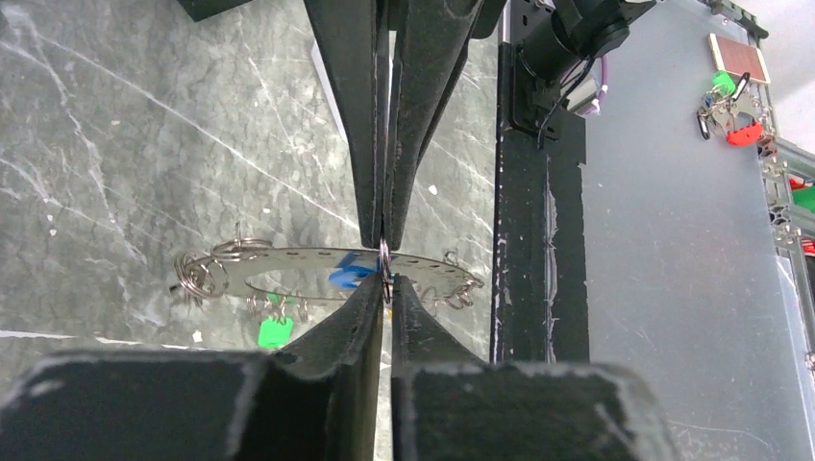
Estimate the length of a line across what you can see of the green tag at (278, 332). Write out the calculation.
Real size ≈ 2.3 cm
Edges: (259, 332), (290, 332)
Size in pixels = 290 - 259 = 31 px
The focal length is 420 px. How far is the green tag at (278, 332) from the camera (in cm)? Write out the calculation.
Distance from the camera = focal length × real size / size in pixels = 420 × 2.3 / 31 = 31.2 cm
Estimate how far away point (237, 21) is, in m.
0.379
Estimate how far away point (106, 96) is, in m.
0.321
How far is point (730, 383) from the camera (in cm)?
51.3
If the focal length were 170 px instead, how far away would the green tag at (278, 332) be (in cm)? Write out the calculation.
Distance from the camera = focal length × real size / size in pixels = 170 × 2.3 / 31 = 12.6 cm
